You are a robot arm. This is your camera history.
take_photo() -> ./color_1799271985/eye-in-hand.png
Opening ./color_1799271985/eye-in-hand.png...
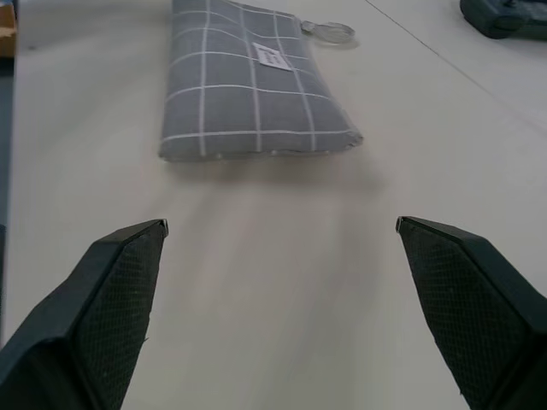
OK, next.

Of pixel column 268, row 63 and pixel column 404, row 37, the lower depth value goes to pixel column 268, row 63.
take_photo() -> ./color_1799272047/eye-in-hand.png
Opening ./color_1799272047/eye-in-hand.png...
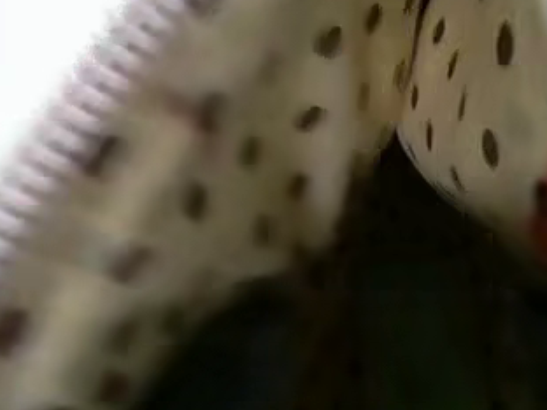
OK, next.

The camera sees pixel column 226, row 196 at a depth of 64 mm.
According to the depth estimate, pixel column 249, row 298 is 78 mm from the camera.
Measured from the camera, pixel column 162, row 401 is 65 mm away.
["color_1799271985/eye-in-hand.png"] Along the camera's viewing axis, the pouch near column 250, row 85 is 236 mm out.
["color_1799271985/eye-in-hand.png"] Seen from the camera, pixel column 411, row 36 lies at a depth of 414 mm.
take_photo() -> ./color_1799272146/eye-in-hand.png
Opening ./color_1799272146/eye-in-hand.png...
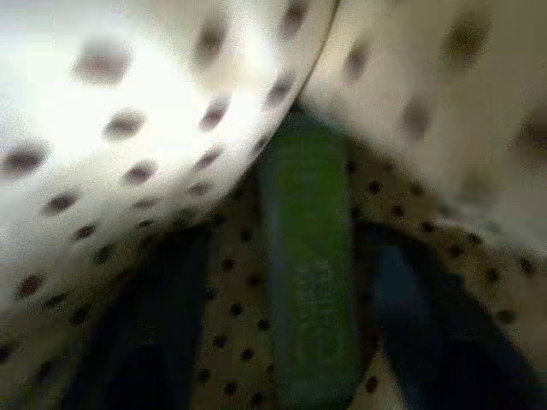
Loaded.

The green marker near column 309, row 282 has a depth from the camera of 90 mm.
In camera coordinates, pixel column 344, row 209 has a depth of 90 mm.
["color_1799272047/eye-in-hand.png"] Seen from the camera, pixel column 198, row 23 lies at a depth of 53 mm.
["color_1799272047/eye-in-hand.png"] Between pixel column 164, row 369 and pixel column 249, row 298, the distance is 14 mm.
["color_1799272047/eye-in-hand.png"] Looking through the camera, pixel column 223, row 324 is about 73 mm away.
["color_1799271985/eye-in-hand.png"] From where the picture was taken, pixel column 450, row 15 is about 481 mm away.
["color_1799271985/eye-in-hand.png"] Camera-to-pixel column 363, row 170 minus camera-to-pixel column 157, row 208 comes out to 41 mm.
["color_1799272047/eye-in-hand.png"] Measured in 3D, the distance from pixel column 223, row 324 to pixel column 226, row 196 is 16 mm.
